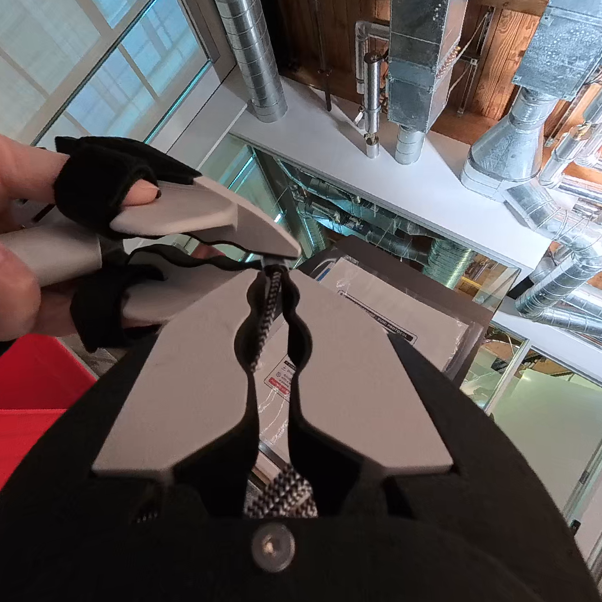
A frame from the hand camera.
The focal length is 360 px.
Compare the depth of the surface at (x=295, y=425) and the surface at (x=274, y=45). Which is farther? -> The surface at (x=274, y=45)
What's the depth of the surface at (x=564, y=139) in this frame? (in m) A rough figure will do. -> 2.2 m
How far off is the surface at (x=546, y=266) from whoever took this picture? (in m) A rough figure will do. -> 3.2 m
